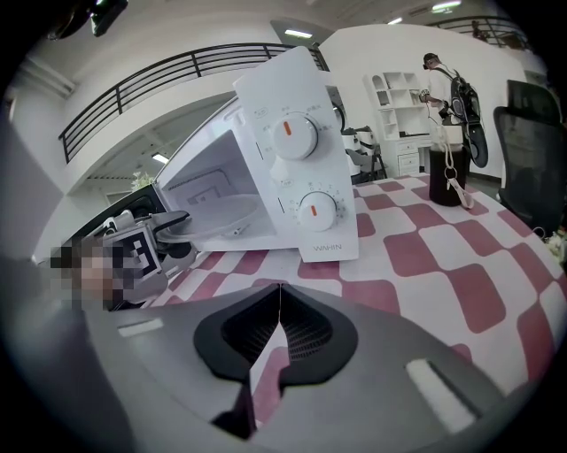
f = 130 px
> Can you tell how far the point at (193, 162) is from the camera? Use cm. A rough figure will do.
approximately 21 centimeters
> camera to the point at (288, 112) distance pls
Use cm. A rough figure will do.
approximately 10 centimeters
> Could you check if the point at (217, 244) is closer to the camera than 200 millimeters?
nope
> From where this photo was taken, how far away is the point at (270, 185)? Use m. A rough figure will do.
approximately 0.18 meters
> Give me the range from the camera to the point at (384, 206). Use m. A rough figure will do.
approximately 0.26 meters
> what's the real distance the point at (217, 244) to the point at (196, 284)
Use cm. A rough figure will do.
approximately 11 centimeters
